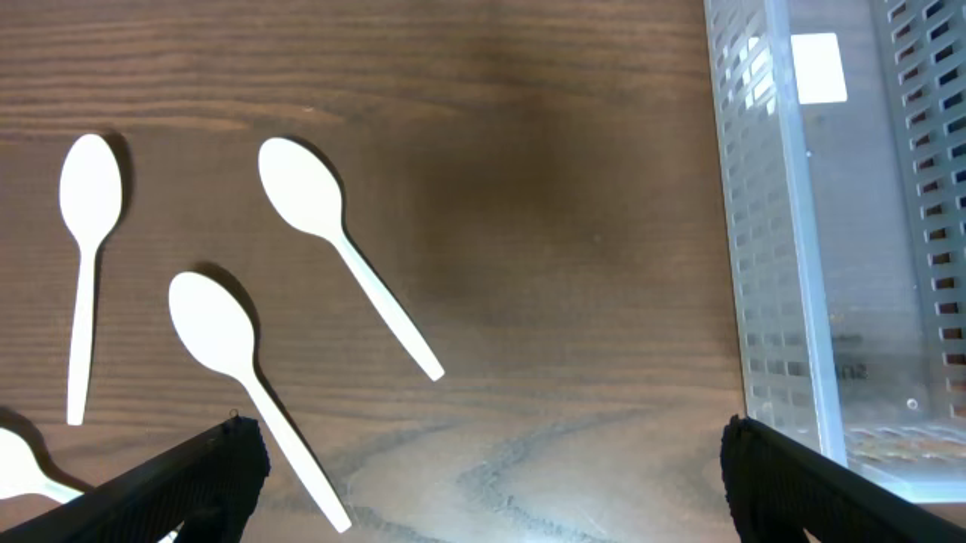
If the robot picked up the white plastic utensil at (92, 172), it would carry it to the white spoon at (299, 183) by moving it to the right in the frame.
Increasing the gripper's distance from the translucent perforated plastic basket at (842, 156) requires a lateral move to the left.
